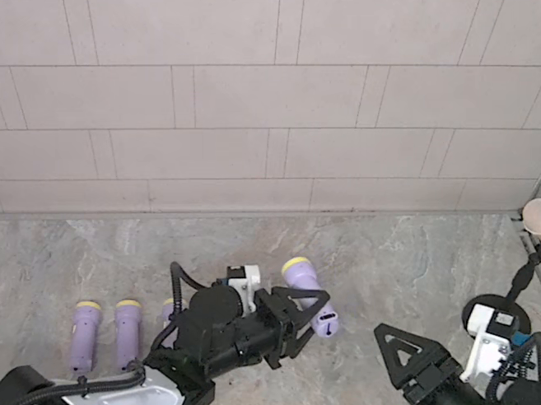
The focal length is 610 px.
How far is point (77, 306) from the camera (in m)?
1.031
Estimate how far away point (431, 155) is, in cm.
114.8
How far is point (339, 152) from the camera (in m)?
1.146
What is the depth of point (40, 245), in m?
1.153
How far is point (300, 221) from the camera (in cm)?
120.5
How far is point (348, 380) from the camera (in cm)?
97.6
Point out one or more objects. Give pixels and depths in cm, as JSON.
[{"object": "purple flashlight", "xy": [88, 312], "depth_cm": 100.4}]
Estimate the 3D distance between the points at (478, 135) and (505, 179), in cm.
13.0
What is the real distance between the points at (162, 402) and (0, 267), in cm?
61.0
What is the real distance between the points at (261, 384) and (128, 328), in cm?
23.8
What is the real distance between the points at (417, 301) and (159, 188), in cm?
53.6
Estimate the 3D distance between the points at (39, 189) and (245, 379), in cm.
57.0
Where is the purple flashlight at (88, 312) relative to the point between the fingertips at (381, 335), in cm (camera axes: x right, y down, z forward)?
-40.7, -0.3, 29.4
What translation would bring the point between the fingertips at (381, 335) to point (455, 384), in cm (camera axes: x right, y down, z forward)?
5.7, 4.2, -7.7
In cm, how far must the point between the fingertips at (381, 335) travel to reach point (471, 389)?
11.6
